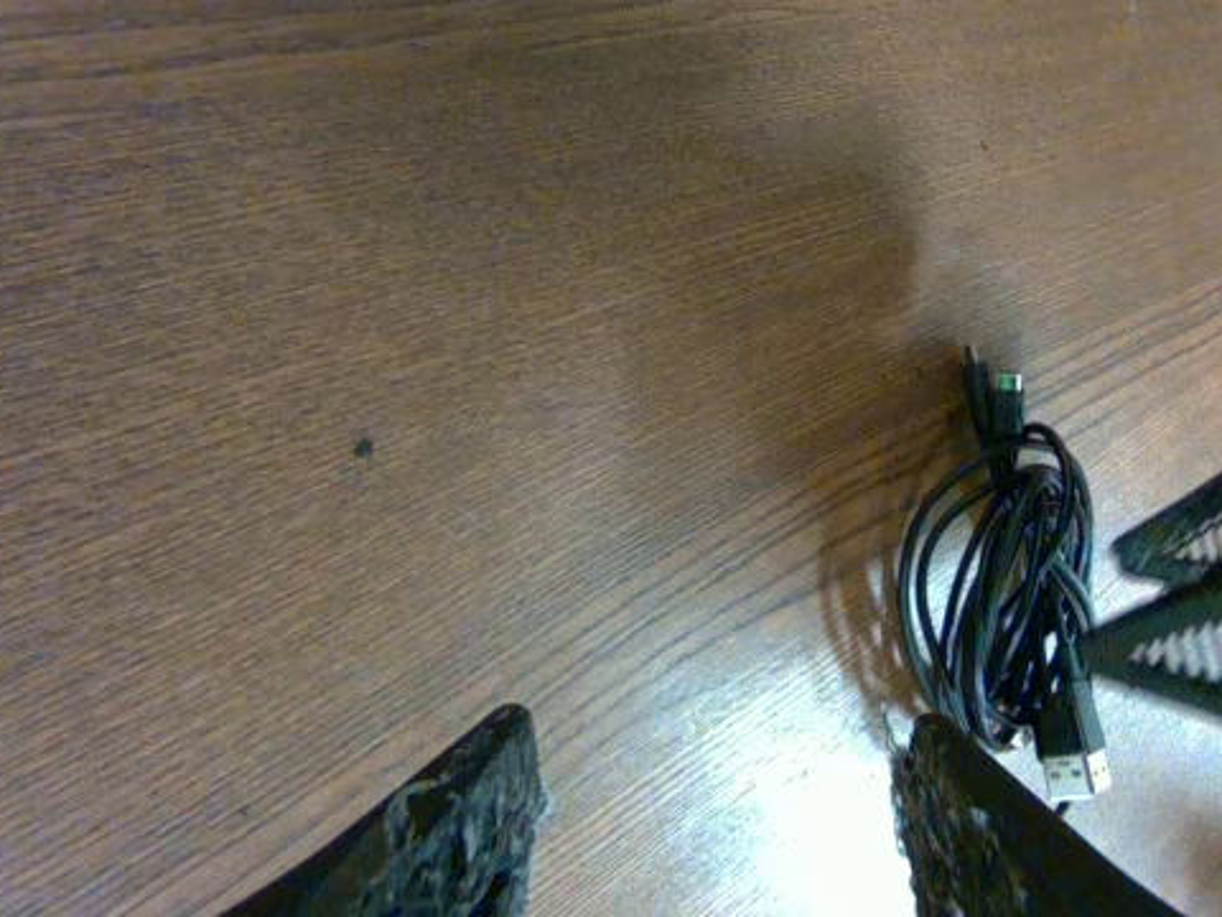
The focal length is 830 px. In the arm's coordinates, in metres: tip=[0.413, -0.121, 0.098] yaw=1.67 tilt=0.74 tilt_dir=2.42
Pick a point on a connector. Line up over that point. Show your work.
Connector: at (1073, 755)
Where the gripper would land: (460, 614)
Error right in the picture ~ 0.183 m
Error up in the picture ~ -0.055 m
Picture right, in the arm's axes = (cos(yaw), sin(yaw)) = (cos(1.67), sin(1.67)) = (-0.099, 0.995)
Picture up, in the arm's axes = (-sin(yaw), cos(yaw)) = (-0.995, -0.099)
Move = error right * picture right + error up * picture up = 0.183 * (-0.099, 0.995) + (-0.055) * (-0.995, -0.099) = (0.037, 0.188) m
Target = tip + move = (0.413, -0.121) + (0.037, 0.188) = (0.450, 0.067) m
Length of the move = sqrt(0.037**2 + 0.188**2) = 0.192 m
Lined up before moving (within 0.02 m)? 0.192 >= 0.02, so no
